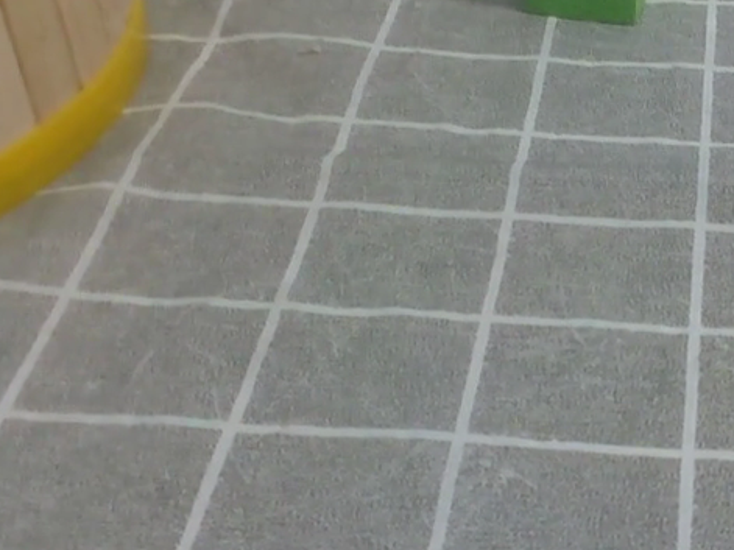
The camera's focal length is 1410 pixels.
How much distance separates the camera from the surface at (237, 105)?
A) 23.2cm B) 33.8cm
B)

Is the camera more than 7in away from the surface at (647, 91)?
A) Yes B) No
A)

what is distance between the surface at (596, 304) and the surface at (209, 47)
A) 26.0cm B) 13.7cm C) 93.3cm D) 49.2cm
B)

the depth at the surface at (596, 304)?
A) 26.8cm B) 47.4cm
A)

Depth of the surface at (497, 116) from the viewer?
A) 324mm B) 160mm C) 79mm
A)

